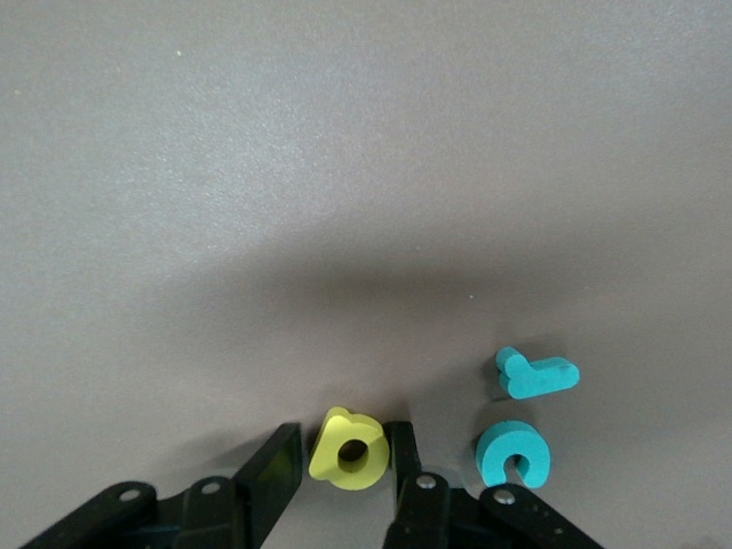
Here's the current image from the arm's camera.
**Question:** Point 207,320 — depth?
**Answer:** 14.6 centimetres.

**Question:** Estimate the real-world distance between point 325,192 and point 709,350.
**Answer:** 15.0 centimetres.

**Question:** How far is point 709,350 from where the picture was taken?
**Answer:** 16.1 centimetres.

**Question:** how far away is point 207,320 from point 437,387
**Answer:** 8.1 centimetres.

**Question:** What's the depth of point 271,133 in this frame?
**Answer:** 14.0 centimetres.

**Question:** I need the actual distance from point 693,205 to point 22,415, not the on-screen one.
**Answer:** 23.8 centimetres.

